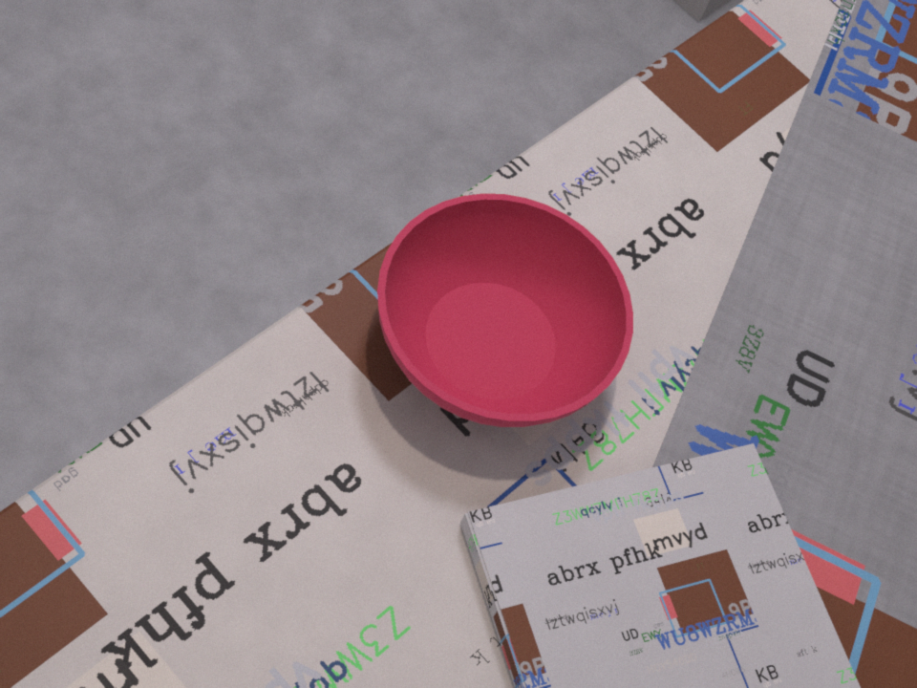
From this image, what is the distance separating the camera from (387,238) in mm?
1633

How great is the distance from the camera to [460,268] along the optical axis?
56.8 centimetres

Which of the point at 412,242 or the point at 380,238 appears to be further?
the point at 380,238

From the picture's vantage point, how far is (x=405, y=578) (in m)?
0.51

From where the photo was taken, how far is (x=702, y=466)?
1.772 ft

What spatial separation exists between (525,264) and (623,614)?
0.15m

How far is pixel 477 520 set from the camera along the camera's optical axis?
0.51 m

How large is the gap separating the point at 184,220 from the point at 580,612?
1.18 metres

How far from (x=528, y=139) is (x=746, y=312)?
1181 mm

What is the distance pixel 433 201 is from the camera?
1.67m

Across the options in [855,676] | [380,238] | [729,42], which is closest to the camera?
[855,676]

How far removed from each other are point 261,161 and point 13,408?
431 millimetres

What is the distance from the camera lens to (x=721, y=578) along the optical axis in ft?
1.70

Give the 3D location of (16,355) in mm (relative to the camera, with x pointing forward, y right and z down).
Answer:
(1469, -484, 13)

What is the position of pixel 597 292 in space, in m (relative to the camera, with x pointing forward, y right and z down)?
(0.558, 0.058, -0.021)

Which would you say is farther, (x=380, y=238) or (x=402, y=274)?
(x=380, y=238)

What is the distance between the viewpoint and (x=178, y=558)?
49.4 centimetres

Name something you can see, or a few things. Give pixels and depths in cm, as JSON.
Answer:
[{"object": "bowl", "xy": [503, 310], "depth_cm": 56.7}]
